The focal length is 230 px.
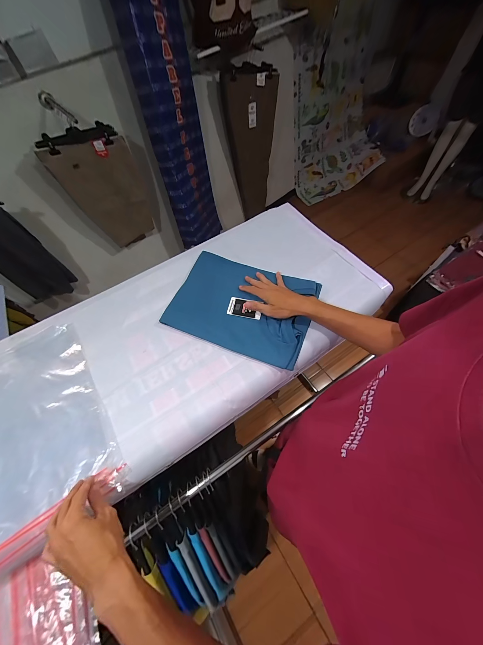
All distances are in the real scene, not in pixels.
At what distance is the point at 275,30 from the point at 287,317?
1.719 metres

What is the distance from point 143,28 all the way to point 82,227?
93.3 centimetres

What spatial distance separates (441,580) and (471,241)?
5.370 feet

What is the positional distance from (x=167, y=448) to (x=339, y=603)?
0.344 m

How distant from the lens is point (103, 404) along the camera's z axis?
19.55 inches

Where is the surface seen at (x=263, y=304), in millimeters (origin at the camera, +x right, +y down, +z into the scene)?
(51, -41, 543)

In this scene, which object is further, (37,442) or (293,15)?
(293,15)

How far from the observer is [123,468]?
1.415ft

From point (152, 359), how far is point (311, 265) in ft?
1.573

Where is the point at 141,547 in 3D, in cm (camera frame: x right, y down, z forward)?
(-24.6, 55.4, 56.9)

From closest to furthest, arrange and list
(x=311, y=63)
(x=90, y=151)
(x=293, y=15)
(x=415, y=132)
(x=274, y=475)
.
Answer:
(x=274, y=475)
(x=90, y=151)
(x=293, y=15)
(x=311, y=63)
(x=415, y=132)

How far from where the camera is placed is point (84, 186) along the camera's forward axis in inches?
44.95

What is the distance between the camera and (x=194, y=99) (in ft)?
4.439

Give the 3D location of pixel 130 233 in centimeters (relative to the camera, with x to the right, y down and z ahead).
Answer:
(-71.3, -56.8, 147.8)

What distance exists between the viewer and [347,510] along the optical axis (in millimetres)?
207

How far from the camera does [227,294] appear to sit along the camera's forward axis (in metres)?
0.604

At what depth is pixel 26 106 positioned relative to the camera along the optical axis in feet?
3.353

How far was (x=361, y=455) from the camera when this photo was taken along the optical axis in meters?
0.221

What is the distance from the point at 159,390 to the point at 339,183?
2.512 meters

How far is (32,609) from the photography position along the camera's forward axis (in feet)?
1.347

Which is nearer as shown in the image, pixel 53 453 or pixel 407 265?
pixel 53 453

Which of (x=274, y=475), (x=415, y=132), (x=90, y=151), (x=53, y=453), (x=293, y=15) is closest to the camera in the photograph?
(x=274, y=475)
